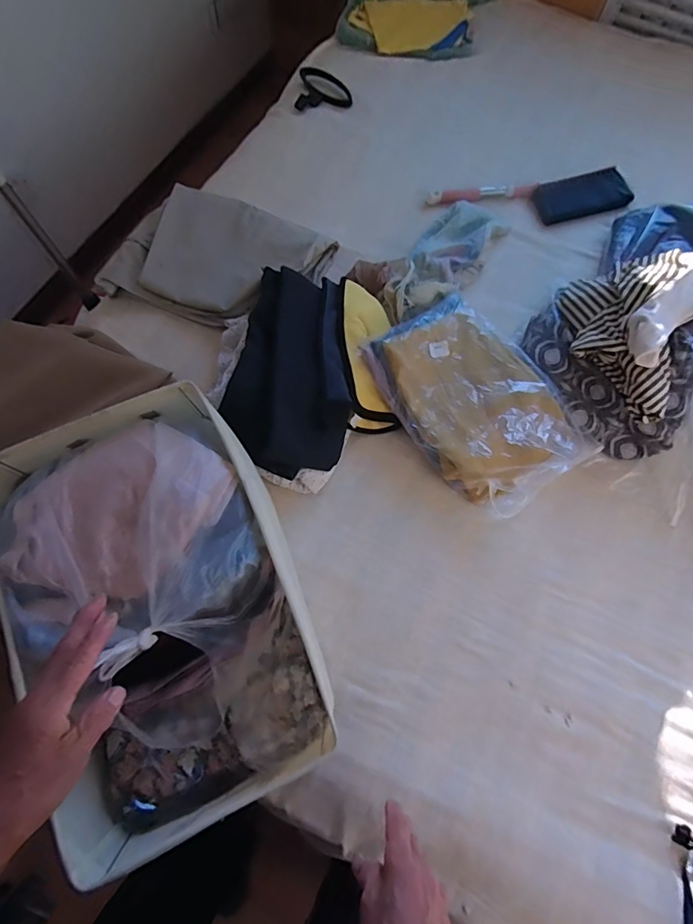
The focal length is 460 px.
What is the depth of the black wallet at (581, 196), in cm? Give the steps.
Edges: (532, 208), (627, 185)
Physical size ≈ 19.9 cm
Apparent size = √((627 − 532)² + (208 − 185)²) = 98 px
Distance = focal length × physical size / apparent size = 460 × 19.9 / 98 = 93.4 cm
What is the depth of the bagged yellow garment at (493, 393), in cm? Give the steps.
Edges: (394, 326), (531, 500)
Physical size ≈ 36.4 cm
Apparent size = √((531 − 394)² + (500 − 326)²) = 221 px
Distance = focal length × physical size / apparent size = 460 × 36.4 / 221 = 75.8 cm
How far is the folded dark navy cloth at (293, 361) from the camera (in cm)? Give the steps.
Edges: (326, 279), (263, 470)
Physical size ≈ 32.3 cm
Apparent size = √((326 − 263)² + (470 − 279)²) = 201 px
Distance = focal length × physical size / apparent size = 460 × 32.3 / 201 = 73.9 cm
